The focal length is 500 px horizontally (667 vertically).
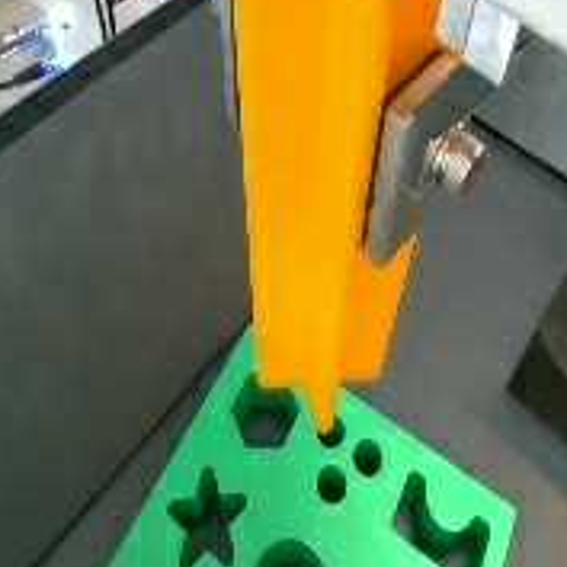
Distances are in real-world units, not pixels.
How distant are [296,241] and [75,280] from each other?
293 mm

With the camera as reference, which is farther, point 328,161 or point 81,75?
point 81,75

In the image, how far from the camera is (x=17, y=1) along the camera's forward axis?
74.0cm

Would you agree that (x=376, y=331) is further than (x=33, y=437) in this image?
No

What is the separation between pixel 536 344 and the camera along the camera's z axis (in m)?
0.40

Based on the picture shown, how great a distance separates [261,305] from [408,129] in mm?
84

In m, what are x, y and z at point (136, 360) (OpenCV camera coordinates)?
(-0.124, 0.049, 0.426)

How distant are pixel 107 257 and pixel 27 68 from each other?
1.020 ft

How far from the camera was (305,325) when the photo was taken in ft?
0.60

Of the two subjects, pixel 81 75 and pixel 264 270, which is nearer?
pixel 264 270

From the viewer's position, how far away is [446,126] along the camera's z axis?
11.5cm

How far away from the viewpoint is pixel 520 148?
58.7 cm

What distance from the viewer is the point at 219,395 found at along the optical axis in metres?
0.40

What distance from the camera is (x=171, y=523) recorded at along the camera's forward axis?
35.6cm

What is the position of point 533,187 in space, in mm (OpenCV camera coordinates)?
(286, -83, 567)

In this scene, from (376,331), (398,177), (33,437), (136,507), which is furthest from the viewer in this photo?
(136,507)

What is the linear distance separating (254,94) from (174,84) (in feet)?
1.10

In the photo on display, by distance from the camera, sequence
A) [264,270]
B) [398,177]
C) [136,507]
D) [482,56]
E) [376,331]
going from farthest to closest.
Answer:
[136,507], [376,331], [264,270], [398,177], [482,56]

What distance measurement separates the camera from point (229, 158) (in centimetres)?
46.8

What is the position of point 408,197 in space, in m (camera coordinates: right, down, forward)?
(0.032, -0.017, 0.128)

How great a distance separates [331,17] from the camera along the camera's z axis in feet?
0.37

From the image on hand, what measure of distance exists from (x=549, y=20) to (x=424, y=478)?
1.111ft

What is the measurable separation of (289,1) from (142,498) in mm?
370
